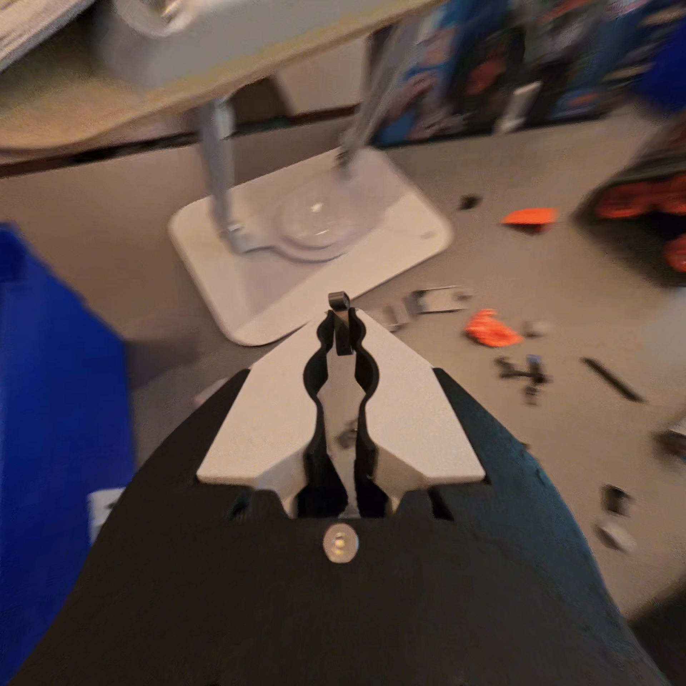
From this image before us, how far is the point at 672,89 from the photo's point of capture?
367mm

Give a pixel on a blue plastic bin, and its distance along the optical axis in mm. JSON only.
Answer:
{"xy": [55, 371], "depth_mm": 135}

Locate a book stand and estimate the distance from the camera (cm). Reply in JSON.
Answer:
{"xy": [408, 237], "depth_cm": 27.4}

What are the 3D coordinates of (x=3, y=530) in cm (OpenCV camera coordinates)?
(-10.7, 5.9, 9.1)

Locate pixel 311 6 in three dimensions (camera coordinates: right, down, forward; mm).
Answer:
(-10, -111, 95)

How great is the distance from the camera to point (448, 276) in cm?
26.3

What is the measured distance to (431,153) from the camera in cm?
32.8

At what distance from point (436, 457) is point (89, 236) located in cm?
33.7

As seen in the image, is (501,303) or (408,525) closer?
(408,525)

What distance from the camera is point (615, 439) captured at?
8.39 inches

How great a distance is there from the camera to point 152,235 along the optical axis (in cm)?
26.2

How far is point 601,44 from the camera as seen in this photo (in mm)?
290

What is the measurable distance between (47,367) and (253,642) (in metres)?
0.155

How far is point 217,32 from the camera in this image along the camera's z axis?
8.2 centimetres

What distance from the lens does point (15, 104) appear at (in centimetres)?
7.6

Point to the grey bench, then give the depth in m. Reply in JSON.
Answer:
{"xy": [111, 208], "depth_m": 0.272}

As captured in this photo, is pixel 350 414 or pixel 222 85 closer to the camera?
pixel 222 85

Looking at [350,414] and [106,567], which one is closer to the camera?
[106,567]

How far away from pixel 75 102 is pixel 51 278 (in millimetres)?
110

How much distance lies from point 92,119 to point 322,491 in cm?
20.2
